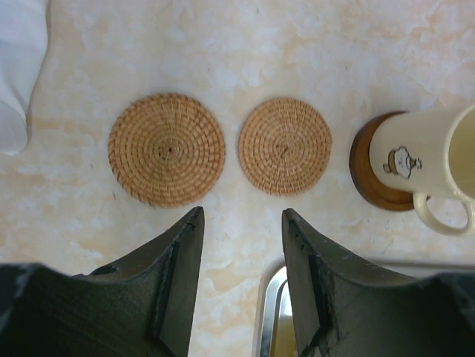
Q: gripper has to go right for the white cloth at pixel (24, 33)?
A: nope
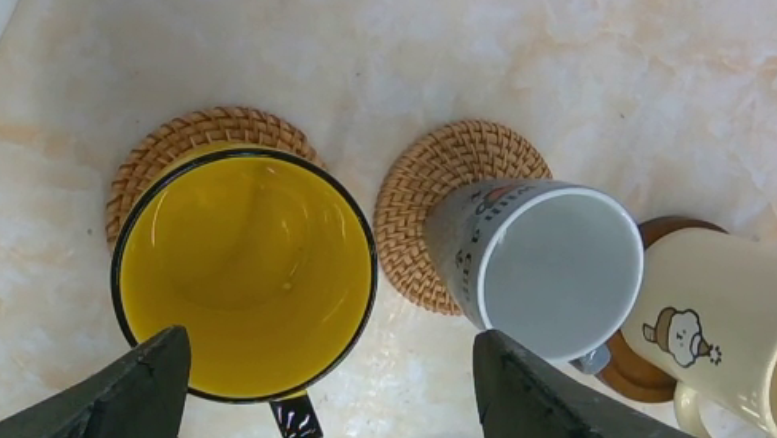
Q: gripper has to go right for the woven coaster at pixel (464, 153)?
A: yep
